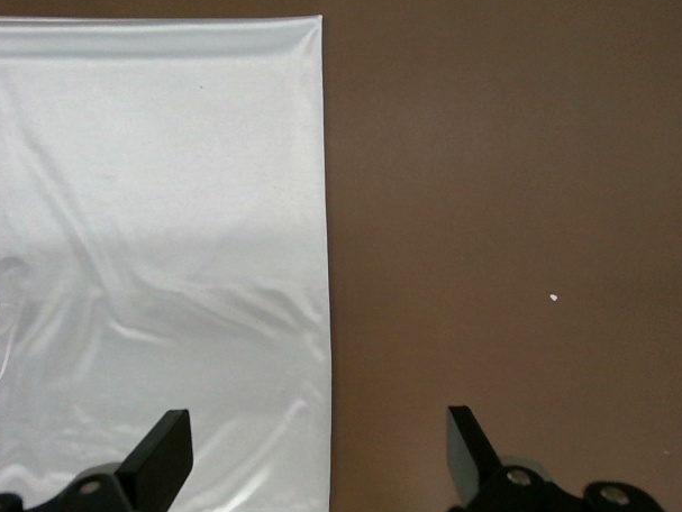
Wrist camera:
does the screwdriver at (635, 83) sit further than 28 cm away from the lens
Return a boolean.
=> not in this picture
